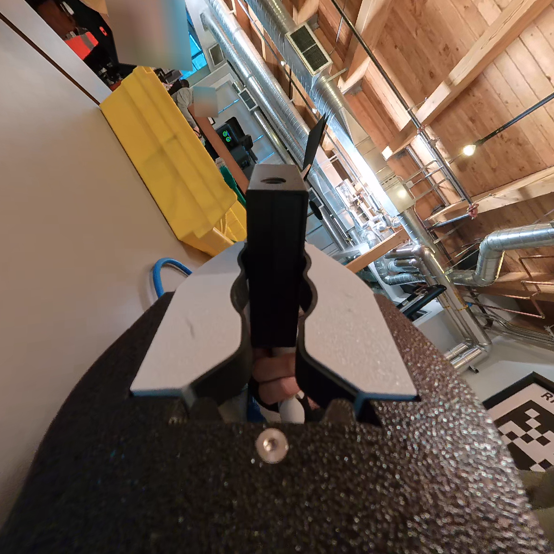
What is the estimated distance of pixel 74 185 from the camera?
0.655 feet

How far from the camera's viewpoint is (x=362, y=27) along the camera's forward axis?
285.2cm

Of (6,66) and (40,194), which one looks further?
(6,66)

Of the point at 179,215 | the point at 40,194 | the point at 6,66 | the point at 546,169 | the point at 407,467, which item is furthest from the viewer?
the point at 546,169

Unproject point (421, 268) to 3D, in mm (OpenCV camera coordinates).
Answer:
(2034, -131, 3688)

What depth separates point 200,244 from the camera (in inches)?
15.80

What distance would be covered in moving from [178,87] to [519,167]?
13.408 feet

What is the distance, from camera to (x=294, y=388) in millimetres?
208

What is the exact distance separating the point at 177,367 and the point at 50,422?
0.067 meters

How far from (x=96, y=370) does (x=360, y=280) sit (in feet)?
0.288

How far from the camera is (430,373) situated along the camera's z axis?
68mm

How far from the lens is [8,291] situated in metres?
0.106

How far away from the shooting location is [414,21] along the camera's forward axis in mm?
2702

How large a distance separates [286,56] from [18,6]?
173.91 inches

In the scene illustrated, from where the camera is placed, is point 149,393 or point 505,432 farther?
point 505,432

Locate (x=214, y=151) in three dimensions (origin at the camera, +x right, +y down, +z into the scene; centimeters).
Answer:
(-18.7, -37.6, 75.7)

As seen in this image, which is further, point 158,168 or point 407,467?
point 158,168

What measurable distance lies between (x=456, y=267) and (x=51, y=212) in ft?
14.556

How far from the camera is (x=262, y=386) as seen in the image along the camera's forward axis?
21.7cm

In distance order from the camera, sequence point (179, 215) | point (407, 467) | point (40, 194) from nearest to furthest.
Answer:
point (407, 467) → point (40, 194) → point (179, 215)

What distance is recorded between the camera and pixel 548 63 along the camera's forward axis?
201.3 centimetres

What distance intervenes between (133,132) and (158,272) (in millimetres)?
288

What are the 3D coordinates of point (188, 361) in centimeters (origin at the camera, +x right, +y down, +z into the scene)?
(-2.4, 2.2, 7.0)
